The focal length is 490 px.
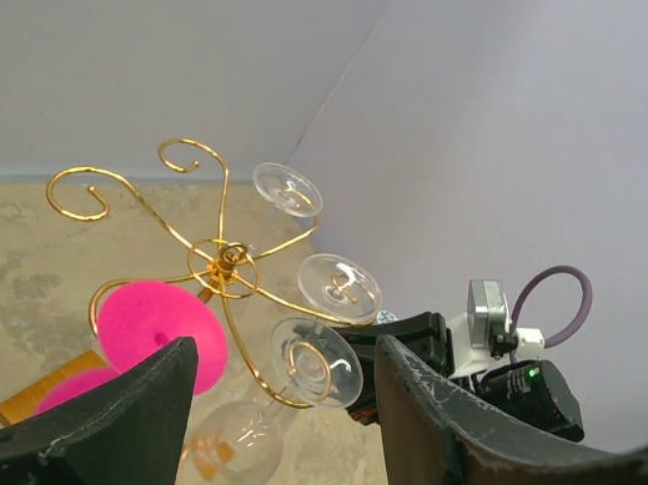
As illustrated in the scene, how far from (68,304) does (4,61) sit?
12.54 inches

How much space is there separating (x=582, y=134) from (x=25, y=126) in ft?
2.646

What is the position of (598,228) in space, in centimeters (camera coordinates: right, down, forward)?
(40.0, -1.9, 71.4)

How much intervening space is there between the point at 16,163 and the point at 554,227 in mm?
825

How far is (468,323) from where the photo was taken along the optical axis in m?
0.389

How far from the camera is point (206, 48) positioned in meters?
0.766

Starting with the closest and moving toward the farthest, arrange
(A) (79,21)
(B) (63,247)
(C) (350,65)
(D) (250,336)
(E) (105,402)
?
(E) (105,402) → (A) (79,21) → (B) (63,247) → (D) (250,336) → (C) (350,65)

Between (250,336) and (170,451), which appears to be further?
(250,336)

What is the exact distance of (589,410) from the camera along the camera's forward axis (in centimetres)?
73.8

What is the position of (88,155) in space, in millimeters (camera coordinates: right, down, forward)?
(-386, -142, 786)

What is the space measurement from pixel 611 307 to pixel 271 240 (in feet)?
1.920

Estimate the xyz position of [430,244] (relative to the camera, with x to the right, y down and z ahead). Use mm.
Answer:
(193, 6, 891)

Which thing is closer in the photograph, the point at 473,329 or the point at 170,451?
the point at 170,451

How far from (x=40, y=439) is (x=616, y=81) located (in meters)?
0.808

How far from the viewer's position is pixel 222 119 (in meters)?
0.901

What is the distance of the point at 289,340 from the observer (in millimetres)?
303

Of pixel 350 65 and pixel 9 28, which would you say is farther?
pixel 350 65

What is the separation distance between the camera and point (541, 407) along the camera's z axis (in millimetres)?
381

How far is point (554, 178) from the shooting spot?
29.48 inches

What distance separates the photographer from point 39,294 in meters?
0.607

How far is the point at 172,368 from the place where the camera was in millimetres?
116

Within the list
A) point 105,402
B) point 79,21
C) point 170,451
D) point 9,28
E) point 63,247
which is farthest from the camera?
point 63,247

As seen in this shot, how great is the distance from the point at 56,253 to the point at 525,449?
2.356 feet
